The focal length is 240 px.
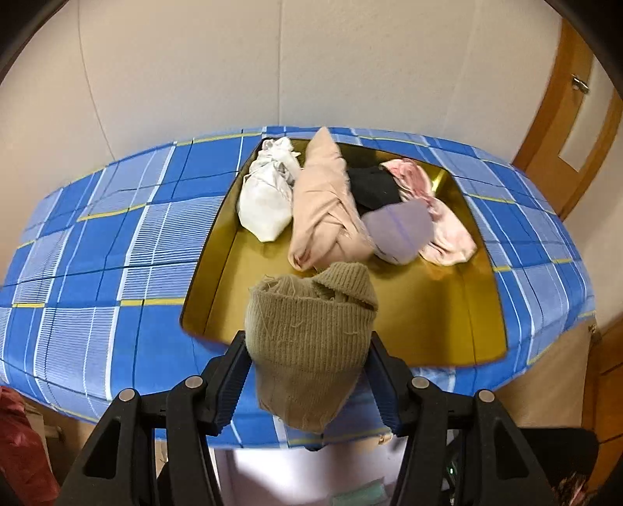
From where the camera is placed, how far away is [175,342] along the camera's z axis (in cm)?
18.9

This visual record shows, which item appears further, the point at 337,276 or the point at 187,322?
the point at 187,322

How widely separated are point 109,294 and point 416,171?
0.411 m

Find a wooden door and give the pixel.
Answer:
(572, 129)

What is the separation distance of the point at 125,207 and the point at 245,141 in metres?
0.234

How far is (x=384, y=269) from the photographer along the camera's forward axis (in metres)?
0.251

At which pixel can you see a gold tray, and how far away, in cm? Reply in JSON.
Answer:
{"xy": [448, 319], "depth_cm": 22.3}

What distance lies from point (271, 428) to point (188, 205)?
27.7 centimetres

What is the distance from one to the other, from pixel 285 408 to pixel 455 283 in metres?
0.242

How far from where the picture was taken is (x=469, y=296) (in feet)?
0.744

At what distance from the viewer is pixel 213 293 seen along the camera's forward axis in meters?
0.211

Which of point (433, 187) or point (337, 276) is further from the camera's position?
point (433, 187)

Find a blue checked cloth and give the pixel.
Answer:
(97, 253)

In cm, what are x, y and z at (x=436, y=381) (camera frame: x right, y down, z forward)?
(12.4, 11.0, 18.5)

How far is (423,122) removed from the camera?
43.2cm

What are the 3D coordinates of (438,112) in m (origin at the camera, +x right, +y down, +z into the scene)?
(0.311, -0.369, 0.413)

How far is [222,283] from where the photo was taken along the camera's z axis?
22.3 centimetres

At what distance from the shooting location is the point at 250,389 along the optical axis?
0.175 m

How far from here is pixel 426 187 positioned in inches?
10.45

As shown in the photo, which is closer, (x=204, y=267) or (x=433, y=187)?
(x=204, y=267)
